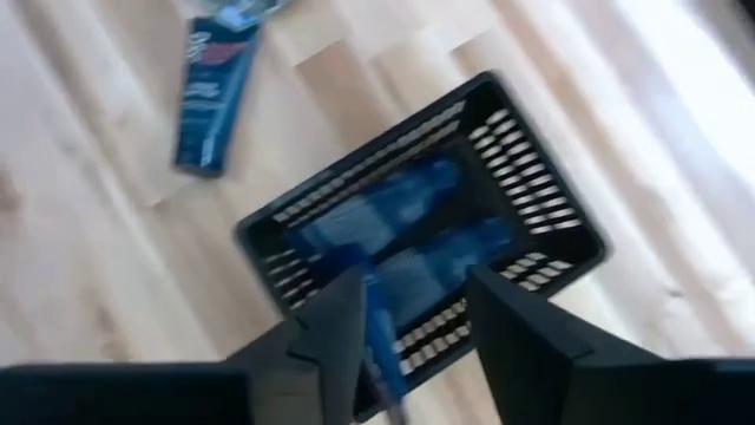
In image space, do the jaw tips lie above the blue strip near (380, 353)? Yes.
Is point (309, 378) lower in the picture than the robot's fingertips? Yes.
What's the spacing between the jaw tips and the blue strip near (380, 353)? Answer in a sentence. The blue strip near (380, 353) sits 9.4 centimeters from the gripper's fingertips.
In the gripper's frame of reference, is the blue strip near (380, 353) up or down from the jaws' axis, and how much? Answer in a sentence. The TCP, moving up or down in the end effector's frame to center on the blue strip near (380, 353), needs to go 7.5 centimeters down.
